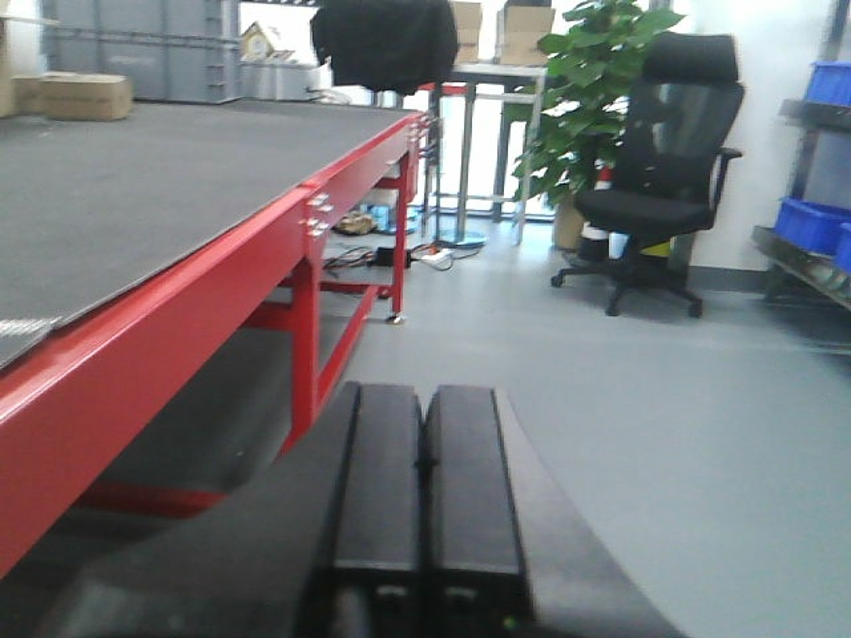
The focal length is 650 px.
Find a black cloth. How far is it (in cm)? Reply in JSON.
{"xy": [386, 45], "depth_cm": 259.0}
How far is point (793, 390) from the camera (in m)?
2.177
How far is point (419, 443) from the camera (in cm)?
10.5
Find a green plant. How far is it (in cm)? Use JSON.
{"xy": [595, 40], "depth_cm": 330.0}
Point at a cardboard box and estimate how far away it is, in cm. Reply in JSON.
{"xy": [69, 96], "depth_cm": 171.8}
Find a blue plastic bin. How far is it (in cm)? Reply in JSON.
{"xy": [829, 87], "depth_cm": 252.0}
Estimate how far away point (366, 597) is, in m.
0.076
